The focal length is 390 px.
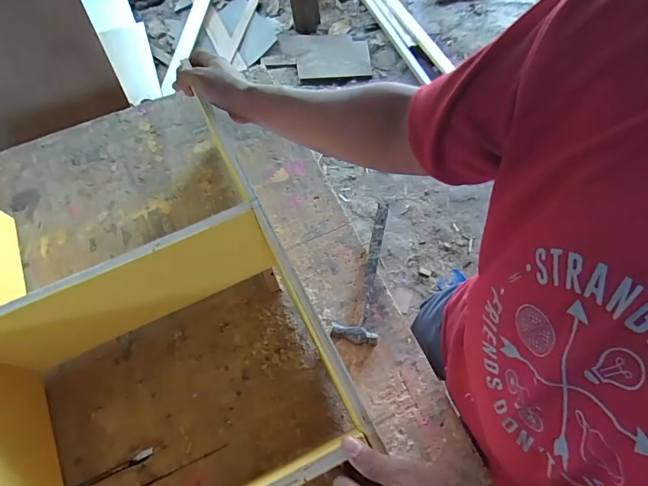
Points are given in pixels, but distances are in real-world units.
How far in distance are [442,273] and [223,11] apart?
6.121 feet

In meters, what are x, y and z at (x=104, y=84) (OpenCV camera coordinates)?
(-0.815, -0.591, 1.465)

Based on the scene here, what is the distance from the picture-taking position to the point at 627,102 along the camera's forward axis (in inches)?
8.79

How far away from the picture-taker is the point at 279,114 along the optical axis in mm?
549

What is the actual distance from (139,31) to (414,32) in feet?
4.874

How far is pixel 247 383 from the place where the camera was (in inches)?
24.39

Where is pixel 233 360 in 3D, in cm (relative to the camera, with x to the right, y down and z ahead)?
(-14.6, 18.9, 63.3)

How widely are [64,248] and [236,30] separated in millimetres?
1923

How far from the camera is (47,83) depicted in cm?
141.0

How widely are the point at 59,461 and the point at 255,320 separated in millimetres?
348

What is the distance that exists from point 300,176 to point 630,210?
1.974 ft

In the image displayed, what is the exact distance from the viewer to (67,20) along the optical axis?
127.9 cm

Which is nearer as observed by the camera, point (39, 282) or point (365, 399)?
point (365, 399)

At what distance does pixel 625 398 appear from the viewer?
242mm

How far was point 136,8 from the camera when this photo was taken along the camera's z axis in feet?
7.343

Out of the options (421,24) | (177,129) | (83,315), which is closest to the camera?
(83,315)

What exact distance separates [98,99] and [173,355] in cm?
128.2

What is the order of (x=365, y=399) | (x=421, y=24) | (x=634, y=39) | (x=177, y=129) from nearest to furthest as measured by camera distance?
(x=634, y=39) → (x=365, y=399) → (x=177, y=129) → (x=421, y=24)

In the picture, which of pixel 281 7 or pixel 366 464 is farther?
pixel 281 7

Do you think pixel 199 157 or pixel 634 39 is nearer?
pixel 634 39

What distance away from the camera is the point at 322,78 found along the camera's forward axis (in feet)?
6.424

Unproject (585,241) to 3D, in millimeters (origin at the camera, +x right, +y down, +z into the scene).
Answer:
(167, -1, 251)

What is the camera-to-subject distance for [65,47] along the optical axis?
1.342m
